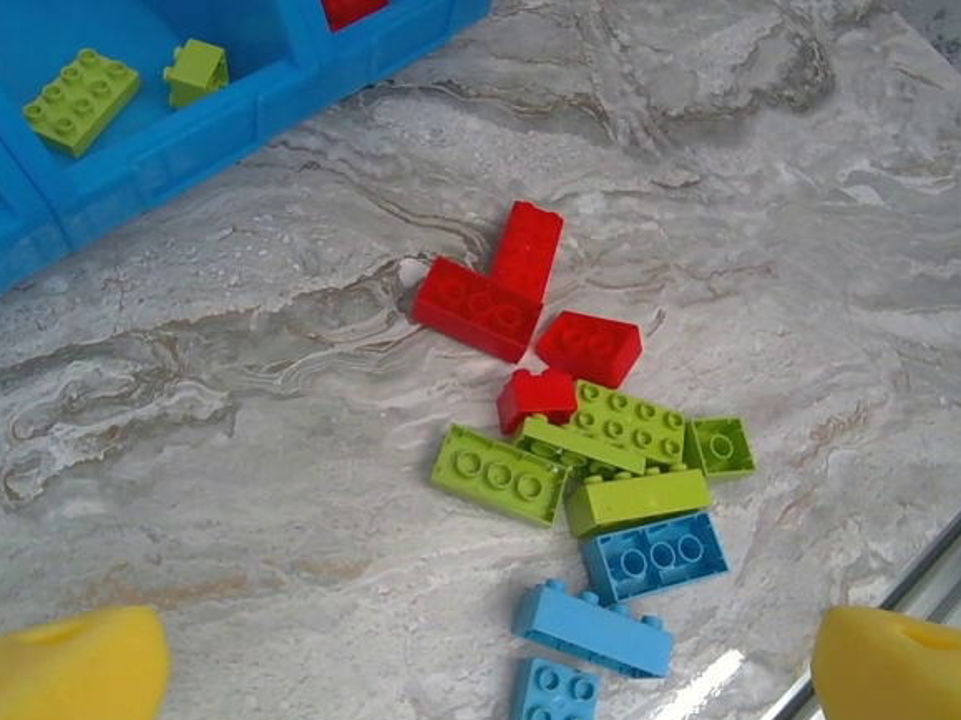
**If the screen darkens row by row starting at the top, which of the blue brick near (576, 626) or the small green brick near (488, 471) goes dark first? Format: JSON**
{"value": "the small green brick"}

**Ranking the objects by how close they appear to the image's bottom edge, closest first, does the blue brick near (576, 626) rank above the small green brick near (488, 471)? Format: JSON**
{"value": "yes"}

